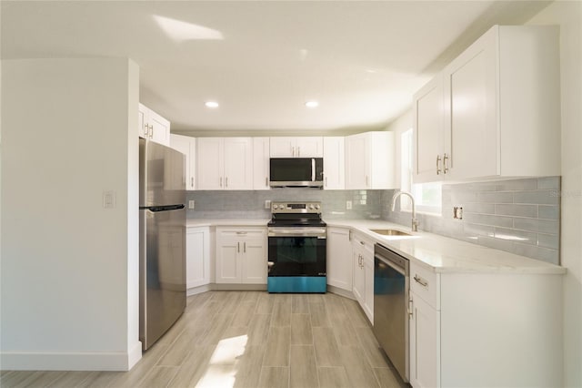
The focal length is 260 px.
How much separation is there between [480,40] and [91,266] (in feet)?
9.30

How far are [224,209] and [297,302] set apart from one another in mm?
1800

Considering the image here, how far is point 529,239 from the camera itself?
150cm

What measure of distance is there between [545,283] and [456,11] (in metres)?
1.46

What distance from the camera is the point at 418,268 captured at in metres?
1.53

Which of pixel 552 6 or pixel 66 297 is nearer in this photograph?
pixel 552 6

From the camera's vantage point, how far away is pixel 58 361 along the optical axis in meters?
1.89

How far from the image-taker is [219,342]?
2.26m

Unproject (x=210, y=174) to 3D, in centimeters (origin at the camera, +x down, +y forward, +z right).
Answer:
(-28, 375, -114)

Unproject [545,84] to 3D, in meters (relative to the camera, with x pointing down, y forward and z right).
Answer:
(-0.55, 1.32, 1.27)

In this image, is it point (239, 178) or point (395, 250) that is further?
point (239, 178)

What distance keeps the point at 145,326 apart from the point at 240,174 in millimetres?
2182

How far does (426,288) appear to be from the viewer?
4.71 ft

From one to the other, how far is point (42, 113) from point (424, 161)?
9.30 feet

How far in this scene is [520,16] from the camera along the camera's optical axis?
1447 mm

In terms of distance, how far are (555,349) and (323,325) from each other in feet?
5.47

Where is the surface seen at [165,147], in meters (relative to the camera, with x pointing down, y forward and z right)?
(-0.42, 2.35, -1.11)

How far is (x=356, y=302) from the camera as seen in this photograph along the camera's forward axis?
122 inches

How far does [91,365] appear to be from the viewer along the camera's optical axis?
1885 mm

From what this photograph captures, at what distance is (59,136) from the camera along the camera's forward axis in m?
1.91

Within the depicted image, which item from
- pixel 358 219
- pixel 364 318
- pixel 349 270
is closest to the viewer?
pixel 364 318

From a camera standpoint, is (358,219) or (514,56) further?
(358,219)

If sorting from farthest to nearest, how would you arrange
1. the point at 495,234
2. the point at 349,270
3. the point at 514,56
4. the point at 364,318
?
the point at 349,270
the point at 364,318
the point at 495,234
the point at 514,56
